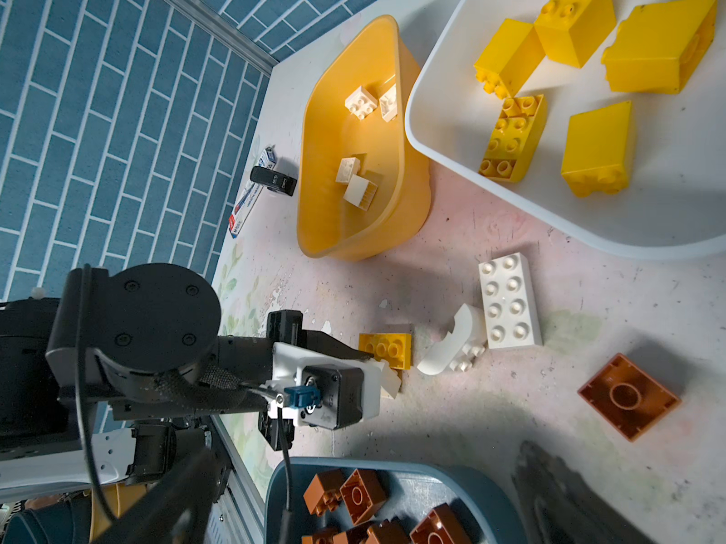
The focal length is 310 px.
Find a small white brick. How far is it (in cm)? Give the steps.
Pixel: (505, 276)
Edges: (503, 257), (515, 347)
Apparent size = sqrt((515 - 503)^2 + (347 - 257)^2) = 91 px
Real size ≈ 6.3 cm
Depth = focal length * real size / apparent size = 310 * 6.3 / 91 = 21.5 cm
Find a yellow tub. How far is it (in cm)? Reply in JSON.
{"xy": [357, 140], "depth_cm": 42.6}
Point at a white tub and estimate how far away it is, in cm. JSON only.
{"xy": [704, 199], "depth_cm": 17.5}
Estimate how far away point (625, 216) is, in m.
0.199
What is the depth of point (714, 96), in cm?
18.1
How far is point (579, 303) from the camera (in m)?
0.209
